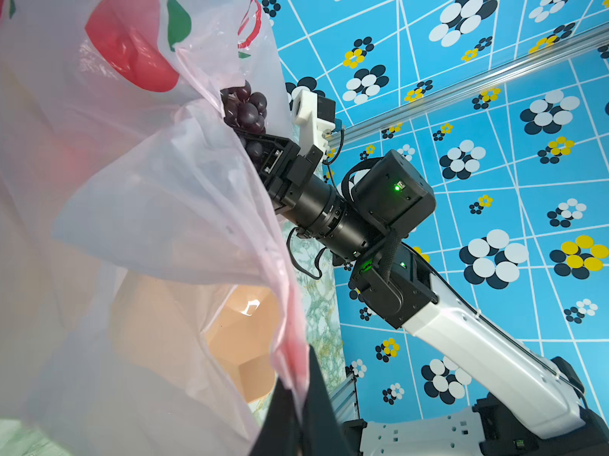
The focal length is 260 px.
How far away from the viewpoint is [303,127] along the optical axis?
0.944 ft

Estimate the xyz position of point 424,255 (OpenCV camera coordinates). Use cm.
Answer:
(34.8, 7.1, 75.6)

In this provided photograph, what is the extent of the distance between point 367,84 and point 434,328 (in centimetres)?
64.1

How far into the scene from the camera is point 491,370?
28.0 cm

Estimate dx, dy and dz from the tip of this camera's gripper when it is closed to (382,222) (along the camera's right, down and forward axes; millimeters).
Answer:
(83, -52, 168)

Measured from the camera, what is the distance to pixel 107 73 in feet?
0.41

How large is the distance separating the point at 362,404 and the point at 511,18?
3.282ft

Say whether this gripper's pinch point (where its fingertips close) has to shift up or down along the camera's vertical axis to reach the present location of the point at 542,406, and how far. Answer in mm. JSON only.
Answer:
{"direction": "down", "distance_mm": 124}

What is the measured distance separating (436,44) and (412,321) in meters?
0.64

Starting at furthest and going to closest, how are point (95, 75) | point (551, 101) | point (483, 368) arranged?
point (551, 101)
point (483, 368)
point (95, 75)

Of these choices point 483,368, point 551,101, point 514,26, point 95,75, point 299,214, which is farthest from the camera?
point 551,101

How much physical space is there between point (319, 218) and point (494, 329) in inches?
8.90

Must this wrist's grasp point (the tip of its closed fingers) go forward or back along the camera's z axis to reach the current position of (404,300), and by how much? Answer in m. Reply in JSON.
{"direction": "forward", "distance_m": 0.176}

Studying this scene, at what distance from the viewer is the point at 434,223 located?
75.2 cm

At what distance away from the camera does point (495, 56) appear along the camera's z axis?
0.66m

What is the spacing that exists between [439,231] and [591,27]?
574 mm

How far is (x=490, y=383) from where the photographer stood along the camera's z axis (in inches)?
11.20

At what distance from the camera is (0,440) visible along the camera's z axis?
0.663 ft

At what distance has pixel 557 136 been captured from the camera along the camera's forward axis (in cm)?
63.9

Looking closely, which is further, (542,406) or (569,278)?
(569,278)

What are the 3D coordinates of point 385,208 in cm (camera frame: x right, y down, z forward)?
(8.2, -1.9, 25.8)

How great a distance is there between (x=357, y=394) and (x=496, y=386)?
596 millimetres

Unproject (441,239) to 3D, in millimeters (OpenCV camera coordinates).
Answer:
(389, 28, 739)

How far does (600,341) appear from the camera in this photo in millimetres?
570

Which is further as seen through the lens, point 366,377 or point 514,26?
point 366,377

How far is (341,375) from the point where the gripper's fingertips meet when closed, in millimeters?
732
